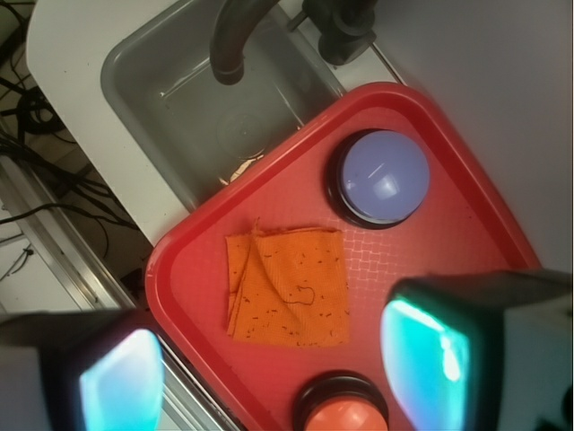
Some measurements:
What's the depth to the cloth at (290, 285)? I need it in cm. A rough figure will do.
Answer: approximately 24 cm
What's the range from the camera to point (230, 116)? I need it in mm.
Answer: approximately 272 mm
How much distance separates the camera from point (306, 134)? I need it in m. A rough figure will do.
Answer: approximately 0.24 m
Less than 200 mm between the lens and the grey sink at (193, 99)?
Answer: no
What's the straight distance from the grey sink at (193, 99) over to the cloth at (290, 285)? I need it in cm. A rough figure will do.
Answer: approximately 19 cm
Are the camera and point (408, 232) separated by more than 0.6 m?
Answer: no
